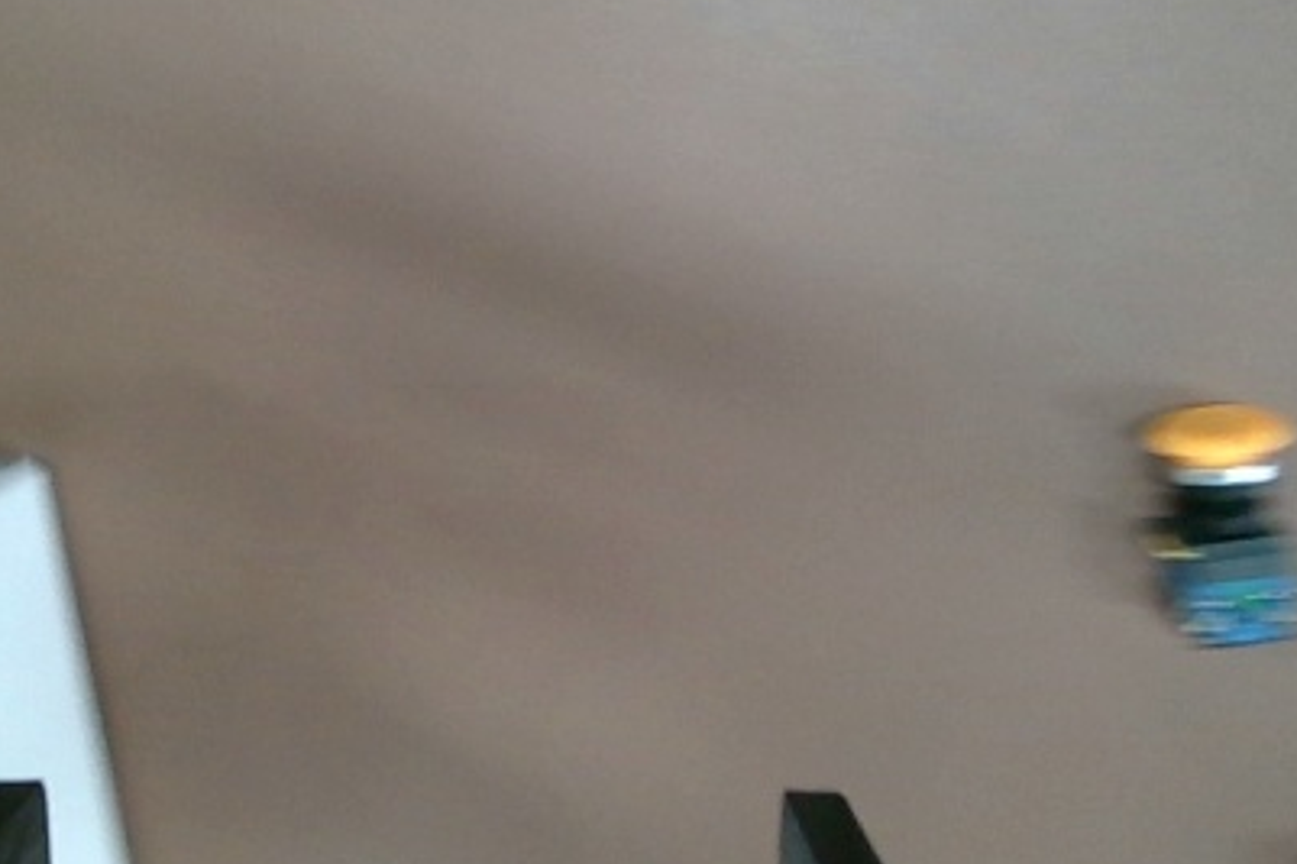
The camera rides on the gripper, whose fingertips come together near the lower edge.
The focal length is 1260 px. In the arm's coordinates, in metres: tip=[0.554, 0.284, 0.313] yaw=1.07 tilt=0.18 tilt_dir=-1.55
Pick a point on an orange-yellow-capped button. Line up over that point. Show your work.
Orange-yellow-capped button: pixel (1224, 435)
Where the gripper would land: (606, 350)
Gap right in the image: about 0.212 m
Gap up in the image: about -0.019 m
Image right, in the arm's axes = (cos(yaw), sin(yaw)) = (cos(1.07), sin(1.07)) = (0.480, 0.877)
Image up, in the arm's axes = (-sin(yaw), cos(yaw)) = (-0.877, 0.480)
Move = gap right * image right + gap up * image up = 0.212 * (0.480, 0.877) + (-0.019) * (-0.877, 0.480) = (0.118, 0.177) m
Target = tip + move = (0.554, 0.284) + (0.118, 0.177) = (0.672, 0.461) m
Length of the move = sqrt(0.118^2 + 0.177^2) = 0.213 m
Lined up before moving (within 0.02 m)? 0.213 >= 0.02, so no
